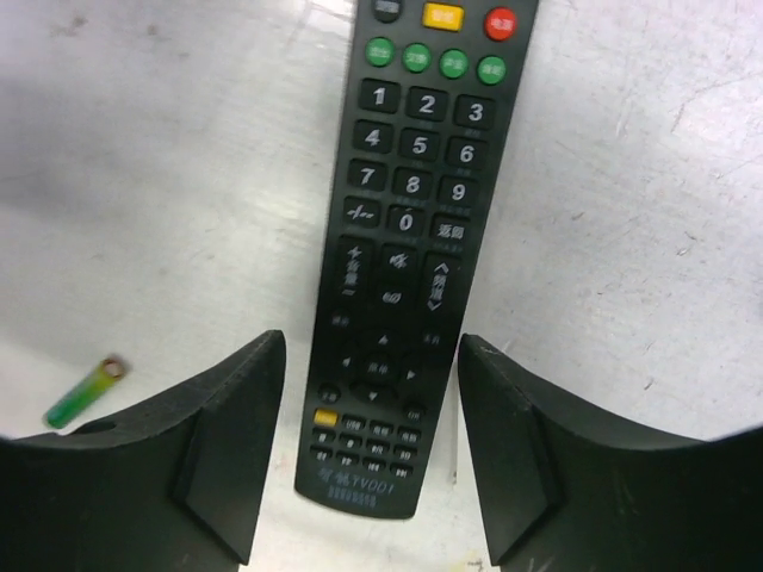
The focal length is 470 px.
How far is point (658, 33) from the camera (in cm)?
12.9
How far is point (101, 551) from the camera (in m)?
0.058
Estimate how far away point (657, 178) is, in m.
0.144
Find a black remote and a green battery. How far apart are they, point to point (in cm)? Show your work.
Black remote: at (435, 68), depth ~ 12.4 cm
Green battery: at (112, 368), depth ~ 19.2 cm
Gap in the image plane ~ 15.5 cm
Depth gap = 19.2 - 12.4 = 6.8 cm
Total distance = sqrt(gap in the image plane**2 + depth gap**2) = sqrt(15.5**2 + 6.8**2) = 16.9 cm
